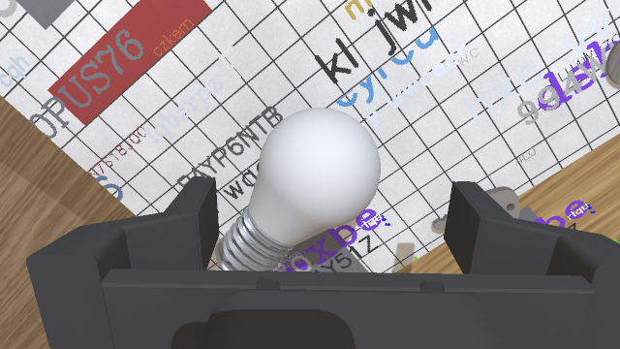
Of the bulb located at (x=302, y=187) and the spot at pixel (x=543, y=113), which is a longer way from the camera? spot at pixel (x=543, y=113)
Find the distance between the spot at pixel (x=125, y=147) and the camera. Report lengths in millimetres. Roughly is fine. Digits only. 185
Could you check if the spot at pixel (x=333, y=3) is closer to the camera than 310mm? yes
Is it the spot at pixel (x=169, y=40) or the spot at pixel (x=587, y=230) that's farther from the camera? spot at pixel (x=587, y=230)
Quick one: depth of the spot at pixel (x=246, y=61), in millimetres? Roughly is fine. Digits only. 171
